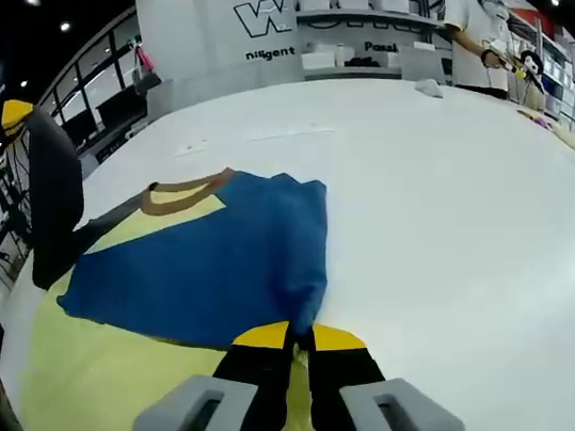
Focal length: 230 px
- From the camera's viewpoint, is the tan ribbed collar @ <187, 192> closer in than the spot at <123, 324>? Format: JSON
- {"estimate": false}
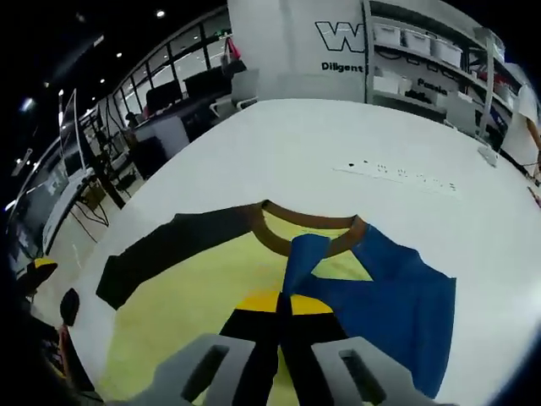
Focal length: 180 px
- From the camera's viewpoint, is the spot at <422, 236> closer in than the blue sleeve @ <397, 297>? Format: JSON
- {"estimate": false}
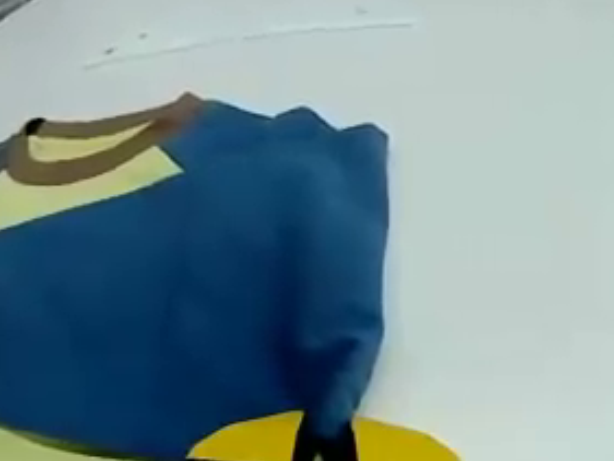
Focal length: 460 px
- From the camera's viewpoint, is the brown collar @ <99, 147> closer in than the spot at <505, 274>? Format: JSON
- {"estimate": false}
